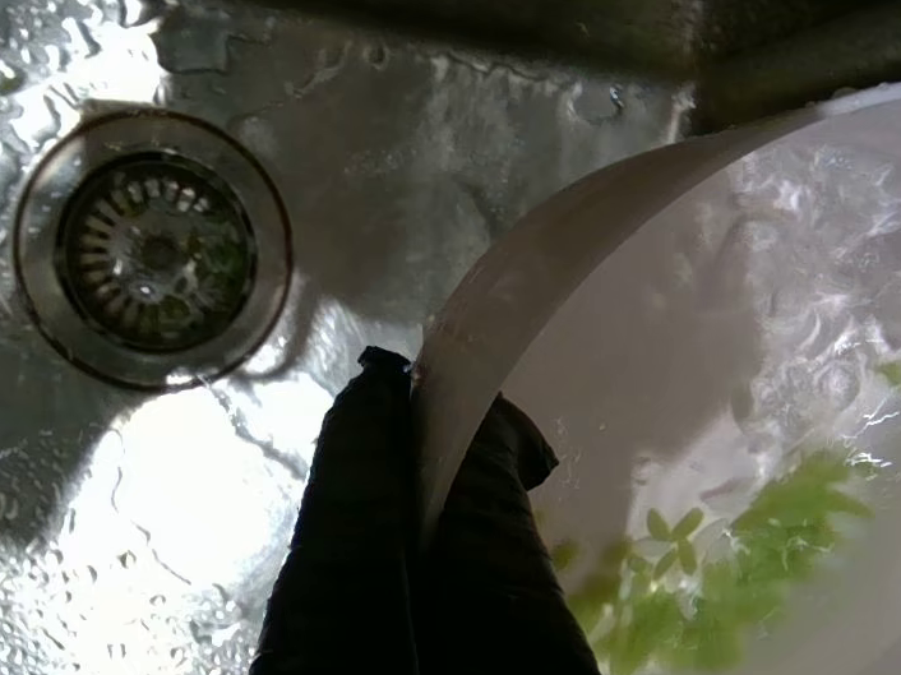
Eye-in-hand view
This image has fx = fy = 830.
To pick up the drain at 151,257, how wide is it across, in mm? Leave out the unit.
115
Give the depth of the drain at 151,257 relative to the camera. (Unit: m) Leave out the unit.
0.358
